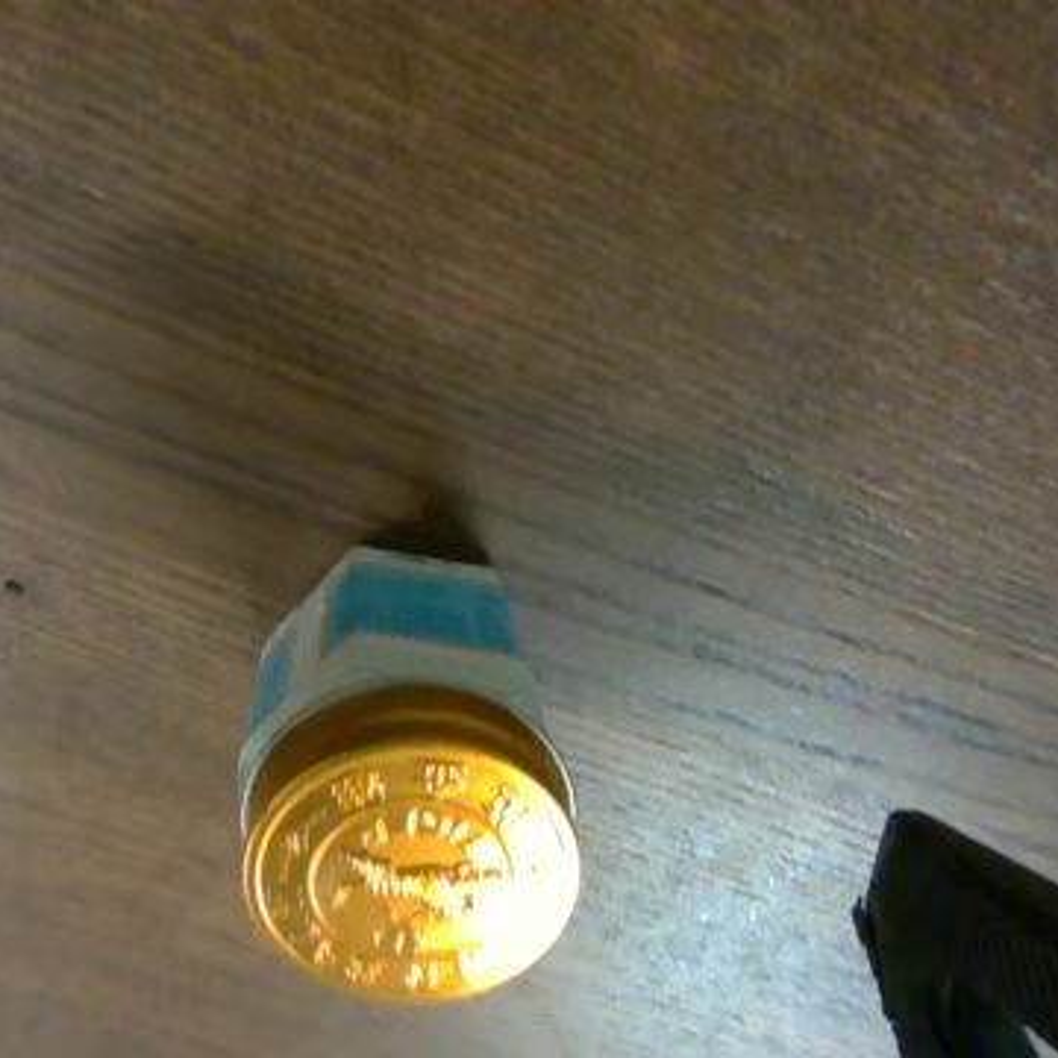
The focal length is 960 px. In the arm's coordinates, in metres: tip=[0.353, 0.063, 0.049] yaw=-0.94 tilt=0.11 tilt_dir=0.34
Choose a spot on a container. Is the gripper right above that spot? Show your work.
Container: at (404, 780)
Where the gripper would land: (404, 822)
Error right in the image ≈ 0.000 m
Error up in the image ≈ 0.005 m
Image right, in the arm's axes = (cos(yaw), sin(yaw)) = (cos(-0.94), sin(-0.94)) = (0.590, -0.808)
Image up, in the arm's axes = (-sin(yaw), cos(yaw)) = (0.808, 0.590)
Move = error right × image right + error up × image up = 0.000 × (0.590, -0.808) + 0.005 × (0.808, 0.590) = (0.004, 0.003) m
Goal = tip + move = (0.353, 0.063) + (0.004, 0.003) = (0.357, 0.066) m
Distance to move = √(0.004² + 0.003²) = 0.005 m
Lined up (within 0.02 m)? 0.005 < 0.02, so yes
